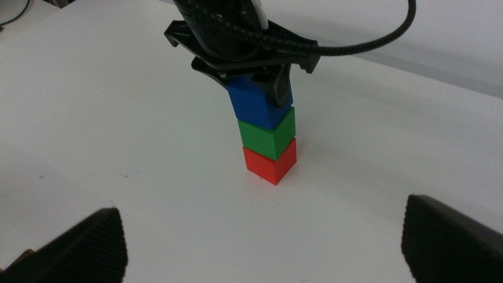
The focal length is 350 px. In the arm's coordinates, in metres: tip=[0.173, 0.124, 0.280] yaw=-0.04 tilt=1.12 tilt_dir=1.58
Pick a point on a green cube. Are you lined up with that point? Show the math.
Green cube: at (267, 135)
Where the gripper would land, going straight down: below the picture
Error right in the picture ≈ -0.005 m
Error up in the picture ≈ 0.227 m
Picture right, in the arm's axes = (cos(yaw), sin(yaw)) = (cos(-0.04), sin(-0.04)) = (0.999, -0.040)
Picture up, in the arm's axes = (-sin(yaw), cos(yaw)) = (0.040, 0.999)
Move = error right · picture right + error up · picture up = -0.005 · (0.999, -0.040) + 0.227 · (0.040, 0.999) = (0.004, 0.227) m
New position = tip + move = (0.173, 0.124) + (0.004, 0.227) = (0.177, 0.351) m
Length of the move = √(0.004² + 0.227²) = 0.227 m
Lined up (within 0.02 m)? 0.227 ≥ 0.02, so no
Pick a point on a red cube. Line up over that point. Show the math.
Red cube: at (269, 160)
Where the gripper would land, going straight down: below the picture
Error right in the picture ≈ -0.005 m
Error up in the picture ≈ 0.230 m
Picture right, in the arm's axes = (cos(yaw), sin(yaw)) = (cos(-0.04), sin(-0.04)) = (0.999, -0.040)
Picture up, in the arm's axes = (-sin(yaw), cos(yaw)) = (0.040, 0.999)
Move = error right · picture right + error up · picture up = -0.005 · (0.999, -0.040) + 0.230 · (0.040, 0.999) = (0.004, 0.230) m
New position = tip + move = (0.173, 0.124) + (0.004, 0.230) = (0.177, 0.354) m
Length of the move = √(0.004² + 0.230²) = 0.230 m
Lined up before moving (within 0.02 m)? 0.230 ≥ 0.02, so no
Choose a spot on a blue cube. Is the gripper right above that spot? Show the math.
Blue cube: at (255, 100)
Where the gripper would land, going straight down: below the picture
Error right in the picture ≈ -0.014 m
Error up in the picture ≈ 0.227 m
Picture right, in the arm's axes = (cos(yaw), sin(yaw)) = (cos(-0.04), sin(-0.04)) = (0.999, -0.040)
Picture up, in the arm's axes = (-sin(yaw), cos(yaw)) = (0.040, 0.999)
Move = error right · picture right + error up · picture up = -0.014 · (0.999, -0.040) + 0.227 · (0.040, 0.999) = (-0.005, 0.227) m
New position = tip + move = (0.173, 0.124) + (-0.005, 0.227) = (0.168, 0.351) m
Length of the move = √((-0.005)² + 0.227²) = 0.227 m
Lined up (within 0.02 m)? 0.227 ≥ 0.02, so no
